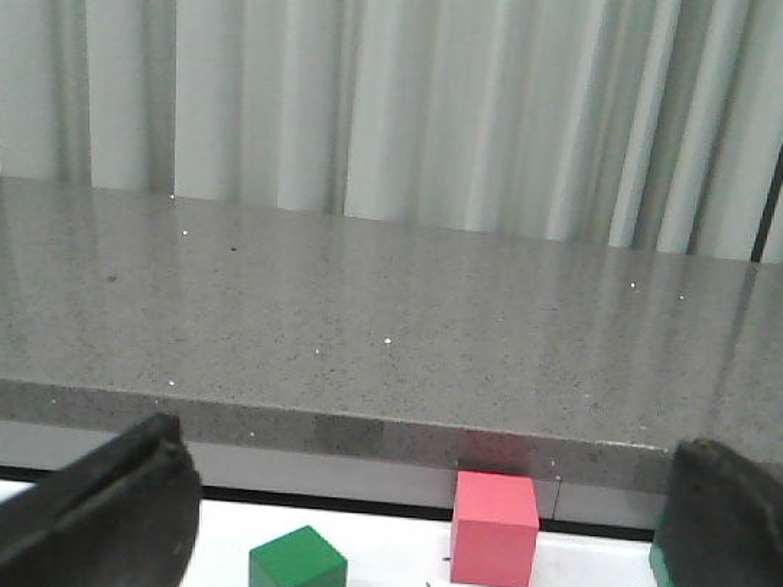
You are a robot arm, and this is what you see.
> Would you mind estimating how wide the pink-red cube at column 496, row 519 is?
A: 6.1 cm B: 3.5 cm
A: 6.1 cm
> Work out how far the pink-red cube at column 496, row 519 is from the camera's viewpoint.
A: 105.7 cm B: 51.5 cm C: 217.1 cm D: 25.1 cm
B: 51.5 cm
